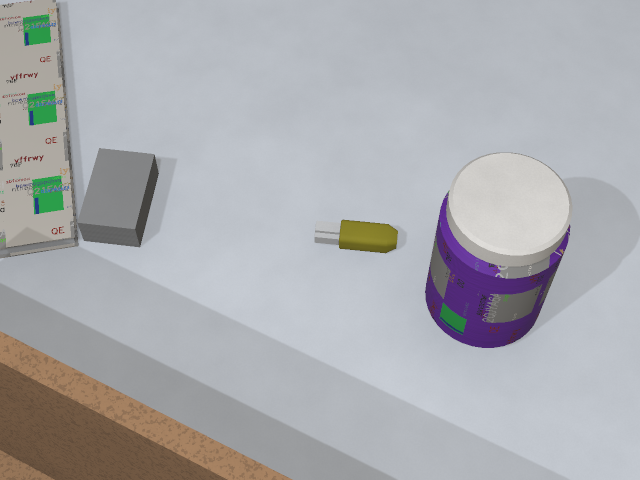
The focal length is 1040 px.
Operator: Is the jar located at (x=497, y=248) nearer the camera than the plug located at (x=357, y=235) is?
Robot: Yes.
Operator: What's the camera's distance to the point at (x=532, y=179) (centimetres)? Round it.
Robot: Approximately 53 cm.
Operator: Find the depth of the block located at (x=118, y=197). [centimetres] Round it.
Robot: Close to 62 cm.
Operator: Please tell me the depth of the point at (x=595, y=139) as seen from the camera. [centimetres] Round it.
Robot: Somewhere near 67 cm.
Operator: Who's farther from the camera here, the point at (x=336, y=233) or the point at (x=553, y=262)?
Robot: The point at (x=336, y=233) lies farther out.
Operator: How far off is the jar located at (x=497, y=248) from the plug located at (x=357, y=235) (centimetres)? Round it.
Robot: It comes to 13 cm.
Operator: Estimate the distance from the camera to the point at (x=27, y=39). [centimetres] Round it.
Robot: Close to 70 cm.
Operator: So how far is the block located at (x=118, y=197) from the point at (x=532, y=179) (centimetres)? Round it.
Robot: The distance is about 25 cm.
